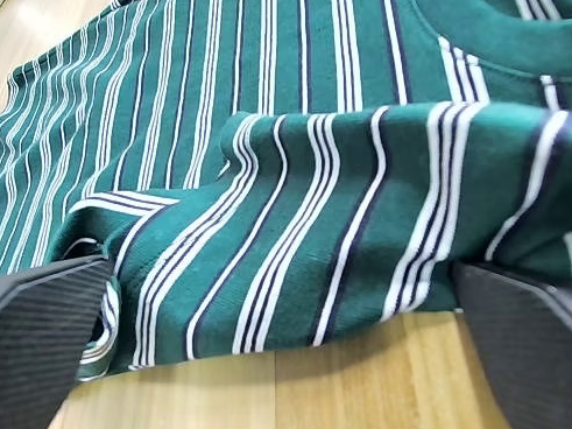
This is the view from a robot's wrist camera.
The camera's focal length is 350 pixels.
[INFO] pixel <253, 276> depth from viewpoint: 0.104 meters
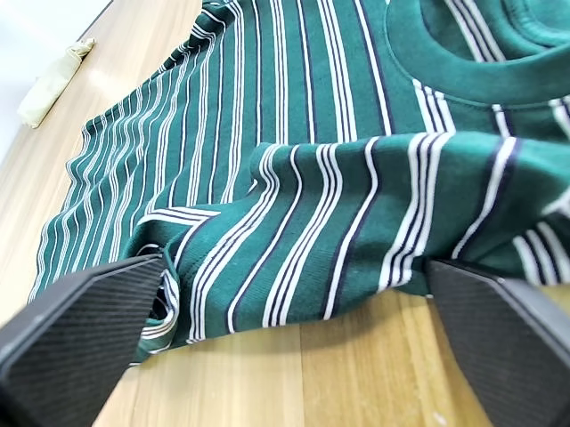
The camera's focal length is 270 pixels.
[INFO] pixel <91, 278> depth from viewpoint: 0.063 meters
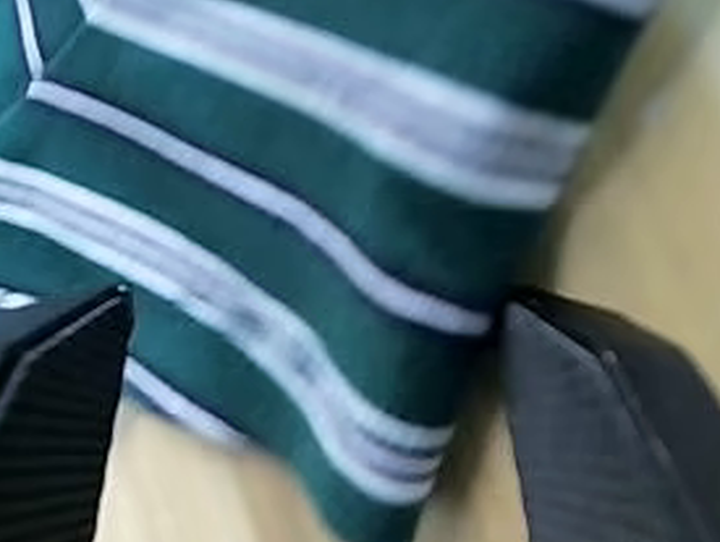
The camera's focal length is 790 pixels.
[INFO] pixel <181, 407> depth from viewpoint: 0.118 meters
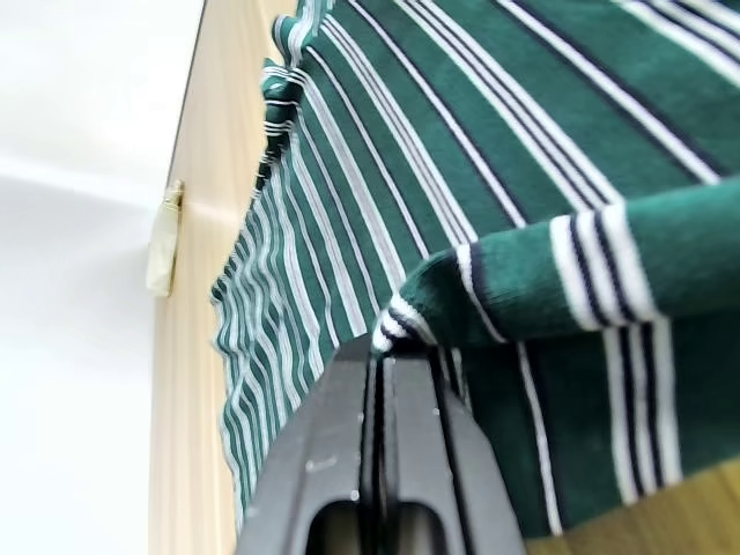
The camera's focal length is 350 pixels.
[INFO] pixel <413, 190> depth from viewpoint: 0.113 meters
